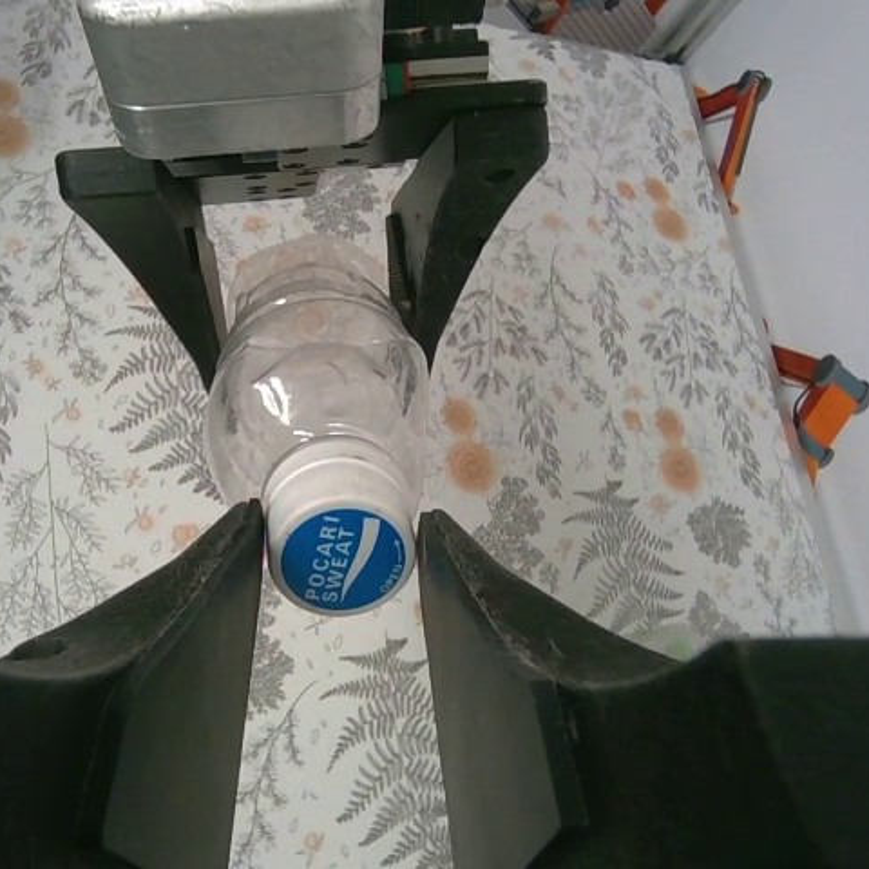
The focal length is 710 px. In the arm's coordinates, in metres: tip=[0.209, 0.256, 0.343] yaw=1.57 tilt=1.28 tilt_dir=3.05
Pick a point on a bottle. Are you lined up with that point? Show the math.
Bottle: at (317, 406)
Where the gripper would land if it went straight down: (339, 523)
Offset right in the picture ≈ -0.005 m
Offset up in the picture ≈ 0.027 m
Picture right, in the arm's axes = (cos(yaw), sin(yaw)) = (cos(1.57), sin(1.57)) = (0.001, 1.000)
Picture up, in the arm's axes = (-sin(yaw), cos(yaw)) = (-1.000, 0.001)
Move = offset right × picture right + offset up × picture up = -0.005 × (0.001, 1.000) + 0.027 × (-1.000, 0.001) = (-0.027, -0.005) m
Target = tip + move = (0.209, 0.256) + (-0.027, -0.005) = (0.182, 0.251) m
Distance to move = √((-0.027)² + (-0.005)²) = 0.027 m
Lined up (within 0.02 m)? 0.027 ≥ 0.02, so no
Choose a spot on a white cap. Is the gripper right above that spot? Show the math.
White cap: at (337, 502)
Where the gripper would land if it went straight down: (339, 523)
Offset right in the picture ≈ -0.006 m
Offset up in the picture ≈ 0.000 m
Picture right, in the arm's axes = (cos(yaw), sin(yaw)) = (cos(1.57), sin(1.57)) = (0.001, 1.000)
Picture up, in the arm's axes = (-sin(yaw), cos(yaw)) = (-1.000, 0.001)
Move = offset right × picture right + offset up × picture up = -0.006 × (0.001, 1.000) + 0.000 × (-1.000, 0.001) = (0.000, -0.006) m
Target = tip + move = (0.209, 0.256) + (0.000, -0.006) = (0.209, 0.250) m
Distance to move = √(0.000² + (-0.006)²) = 0.006 m
Lined up (within 0.02 m)? 0.006 < 0.02, so yes
